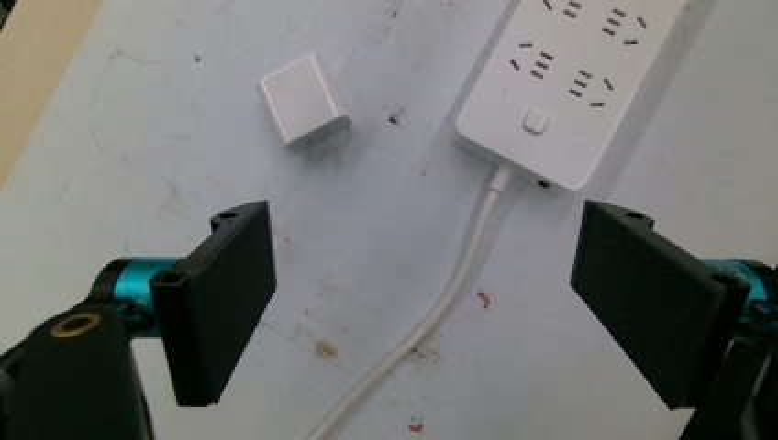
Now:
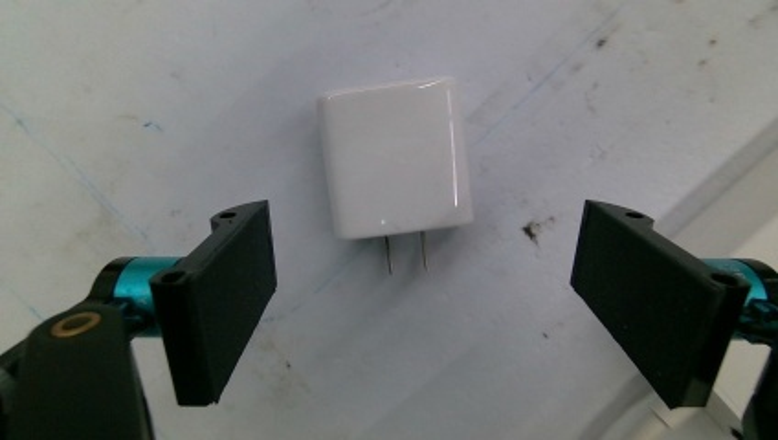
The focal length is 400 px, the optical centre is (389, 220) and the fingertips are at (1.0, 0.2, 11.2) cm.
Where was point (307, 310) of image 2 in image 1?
[289, 204]
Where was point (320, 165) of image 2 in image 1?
[273, 126]
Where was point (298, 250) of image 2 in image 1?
[275, 173]
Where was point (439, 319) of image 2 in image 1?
[361, 184]
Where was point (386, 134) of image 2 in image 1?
[291, 89]
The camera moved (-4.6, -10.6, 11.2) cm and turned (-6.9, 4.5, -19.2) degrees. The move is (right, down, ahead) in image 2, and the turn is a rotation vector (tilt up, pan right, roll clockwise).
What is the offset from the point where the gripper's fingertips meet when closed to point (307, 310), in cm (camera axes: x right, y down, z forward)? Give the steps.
Same point in image 1: (289, 204)
Lens distortion: small
Corrected for the turn = (289, 204) rotated by (6.9, -4.5, 19.2) degrees = (273, 116)
Parallax in y = 116 - 310 = -194 px
Pixels from centre = 116 - 220 = -104 px
Depth = (focal length · move down - pixels from centre · move ahead) / parallax = (400 · (-10.6) - (-104) · 11.2) / (-194) = (-4240 - (-1164.8)) / (-194) = -3075.2 / (-194) = 15.9 cm
Right of the camera = (x - centre x) · depth / focal length = (307 - 389) · 15.9 / 400 = -3.3 cm
Down from the camera = (y - centre y) · depth / focal length = (310 - 220) · 15.9 / 400 = 3.6 cm
Offset = (right, down, depth) - fingertips = (-3.3, 3.6, 15.9) - (1.0, 0.2, 11.2) = (-4.3, 3.4, 4.7) cm
Is that point where the fingertips would close? no
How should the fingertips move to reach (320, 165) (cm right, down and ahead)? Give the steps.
Same point in image 1: (273, 126)
Lens distortion: small
Corrected for the turn = (273, 126) rotated by (6.9, -4.5, 19.2) degrees = (282, 30)
Parallax in y = 30 - 165 = -135 px
Pixels from centre = 30 - 220 = -190 px
Depth = (focal length · move down - pixels from centre · move ahead) / parallax = (400 · (-10.6) - (-190) · 11.2) / (-135) = (-4240 - (-2128)) / (-135) = -2112 / (-135) = 15.6 cm
Right of the camera = (x - centre x) · depth / focal length = (320 - 389) · 15.6 / 400 = -2.7 cm
Down from the camera = (y - centre y) · depth / focal length = (165 - 220) · 15.6 / 400 = -2.1 cm
Offset = (right, down, depth) - fingertips = (-2.7, -2.1, 15.6) - (1.0, 0.2, 11.2) = (-3.7, -2.3, 4.4) cm
Is that point where the fingertips would close? no
